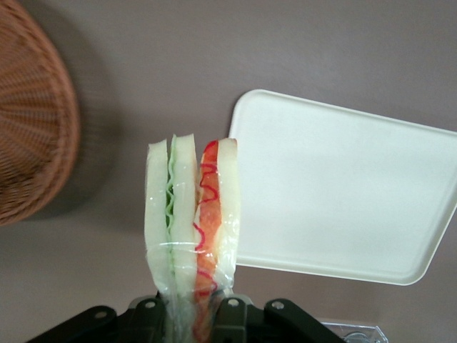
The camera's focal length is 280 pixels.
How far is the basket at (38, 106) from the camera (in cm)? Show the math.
Actual size ≈ 20.5 cm
Edges: (39, 28), (39, 209)
Size in the image = 209 - 28 = 181 px
Depth = focal length * actual size / size in the image = 280 * 20.5 / 181 = 31.7 cm
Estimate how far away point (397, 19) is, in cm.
35.5
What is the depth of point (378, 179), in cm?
41.7
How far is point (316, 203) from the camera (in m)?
0.42
